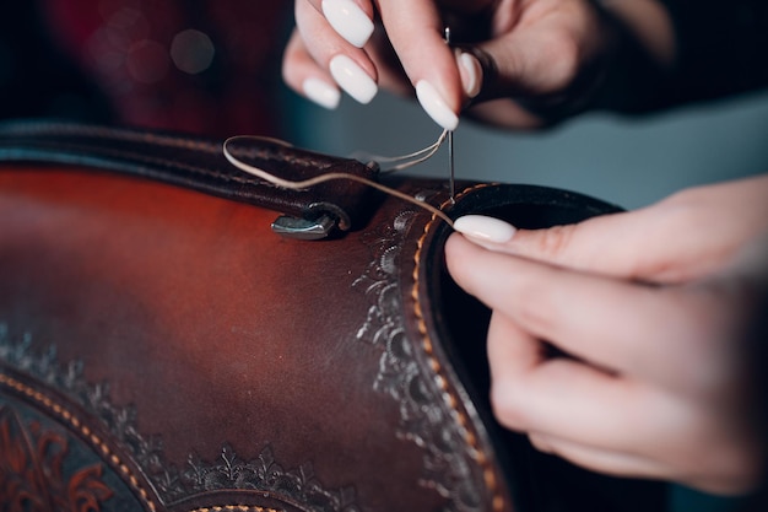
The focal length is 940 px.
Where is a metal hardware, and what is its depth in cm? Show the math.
Pixel: (304, 227)
Edges: (272, 227), (335, 226)
Apparent size = √((335 − 272)² + (227 − 226)²) = 63 px
True size ≈ 1.7 cm
Distance from the camera = focal length × true size / apparent size = 940 × 1.7 / 63 = 25.4 cm
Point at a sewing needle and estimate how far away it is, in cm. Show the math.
Pixel: (450, 146)
Edges: (447, 27), (453, 204)
Apparent size = √((453 − 447)² + (204 − 27)²) = 177 px
True size ≈ 4.8 cm
Distance from the camera = focal length × true size / apparent size = 940 × 4.8 / 177 = 25.5 cm
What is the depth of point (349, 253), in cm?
24.9
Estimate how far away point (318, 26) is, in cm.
30.1
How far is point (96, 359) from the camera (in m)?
0.28
